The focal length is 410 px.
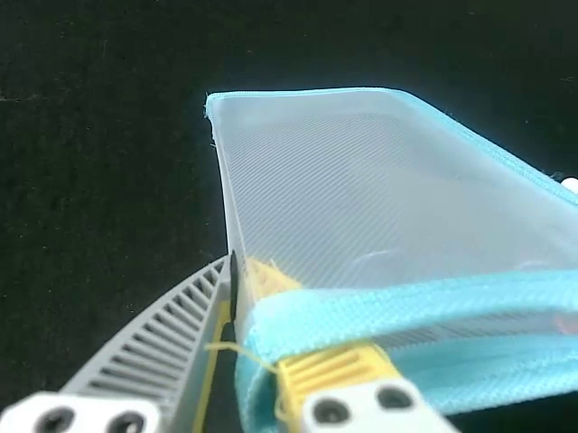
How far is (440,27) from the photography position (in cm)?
32.9

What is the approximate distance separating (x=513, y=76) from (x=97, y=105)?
11.94 inches

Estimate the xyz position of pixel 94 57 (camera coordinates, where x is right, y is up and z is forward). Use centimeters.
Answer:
(-12.9, 10.8, 28.8)

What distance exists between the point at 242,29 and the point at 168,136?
107 mm

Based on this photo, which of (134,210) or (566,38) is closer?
(134,210)

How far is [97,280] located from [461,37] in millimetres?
317

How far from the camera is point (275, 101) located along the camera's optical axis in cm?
27.0

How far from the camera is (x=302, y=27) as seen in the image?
1.038 ft

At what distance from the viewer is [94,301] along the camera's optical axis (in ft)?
0.748

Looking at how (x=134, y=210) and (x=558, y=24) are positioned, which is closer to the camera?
(x=134, y=210)

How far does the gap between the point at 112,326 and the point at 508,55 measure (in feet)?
1.118

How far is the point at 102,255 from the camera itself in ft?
0.781

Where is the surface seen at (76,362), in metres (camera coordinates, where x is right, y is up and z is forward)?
(-0.106, -0.079, 0.216)

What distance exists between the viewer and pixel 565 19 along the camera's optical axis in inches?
13.53

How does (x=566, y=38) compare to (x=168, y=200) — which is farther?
(x=566, y=38)

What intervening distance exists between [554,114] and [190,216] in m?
0.271

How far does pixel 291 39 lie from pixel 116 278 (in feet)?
0.691

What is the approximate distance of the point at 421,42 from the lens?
1.054ft

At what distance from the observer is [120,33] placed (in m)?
0.298

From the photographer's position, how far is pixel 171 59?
29.3cm

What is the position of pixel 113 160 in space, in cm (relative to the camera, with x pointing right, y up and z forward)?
(-10.5, 3.2, 26.0)
